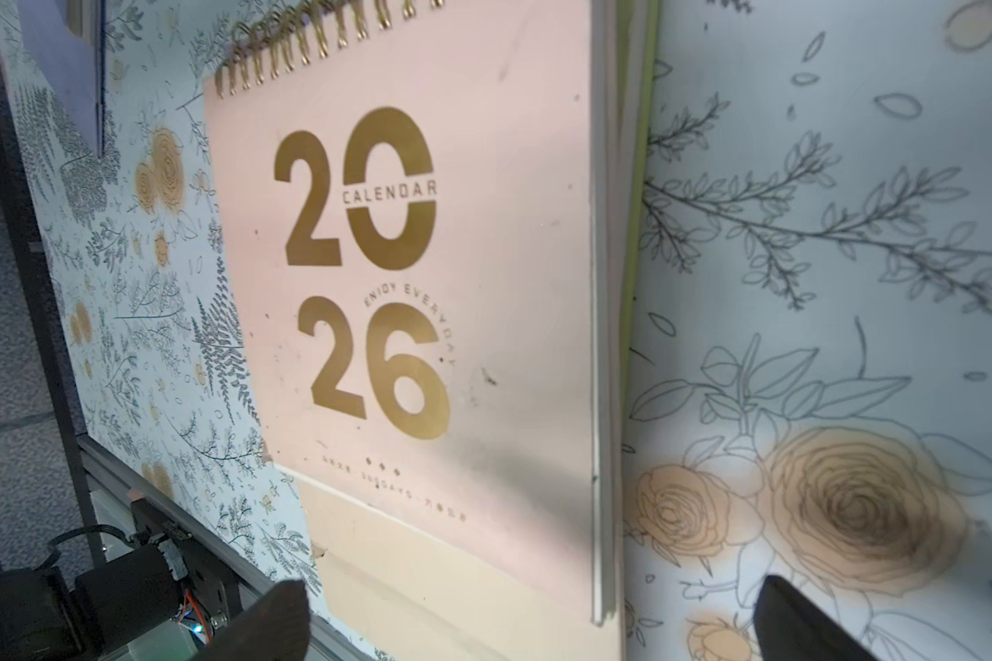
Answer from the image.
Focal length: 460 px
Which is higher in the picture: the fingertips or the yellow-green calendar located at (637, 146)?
The yellow-green calendar located at (637, 146).
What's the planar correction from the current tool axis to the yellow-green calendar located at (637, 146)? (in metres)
Right 0.027 metres; up 0.078 metres.
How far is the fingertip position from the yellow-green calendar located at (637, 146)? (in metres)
Roughly 0.103 metres.
